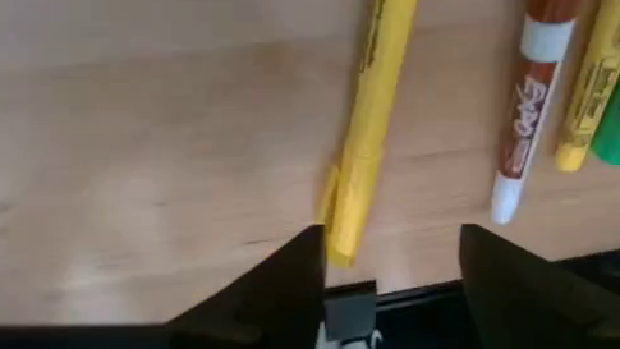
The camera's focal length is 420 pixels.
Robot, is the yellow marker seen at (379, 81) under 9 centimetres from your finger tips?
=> Yep
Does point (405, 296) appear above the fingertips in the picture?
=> Nope
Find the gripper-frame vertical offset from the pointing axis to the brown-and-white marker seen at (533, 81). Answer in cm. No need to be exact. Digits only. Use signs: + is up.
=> 4
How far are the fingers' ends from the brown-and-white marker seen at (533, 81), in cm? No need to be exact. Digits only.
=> 6
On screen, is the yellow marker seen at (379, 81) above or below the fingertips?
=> Above
